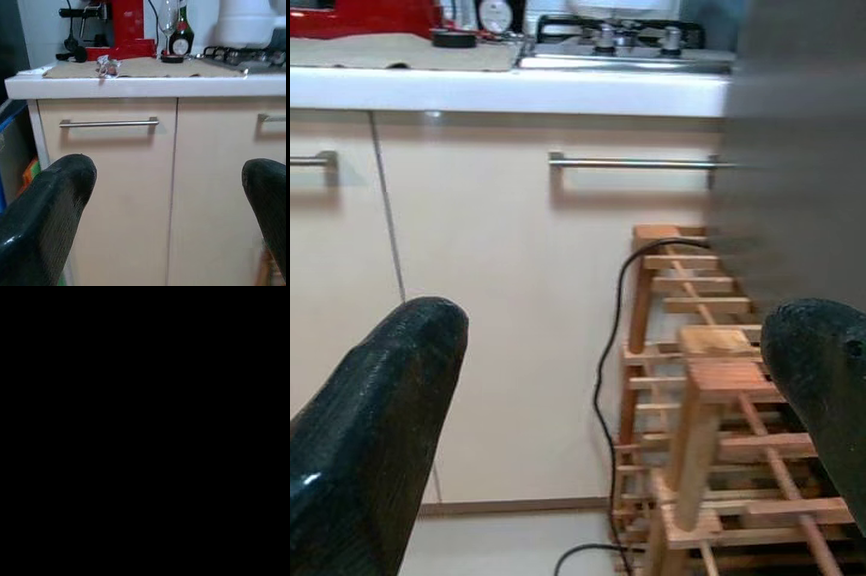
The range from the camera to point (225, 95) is 20.2 inches.
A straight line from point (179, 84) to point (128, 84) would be 4.0 inches long.
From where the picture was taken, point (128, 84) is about 19.2 inches away.
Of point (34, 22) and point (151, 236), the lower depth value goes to point (151, 236).
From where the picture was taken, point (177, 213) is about 25.5 inches away.
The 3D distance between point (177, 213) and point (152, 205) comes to 2.9 inches.
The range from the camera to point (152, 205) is 24.8 inches.
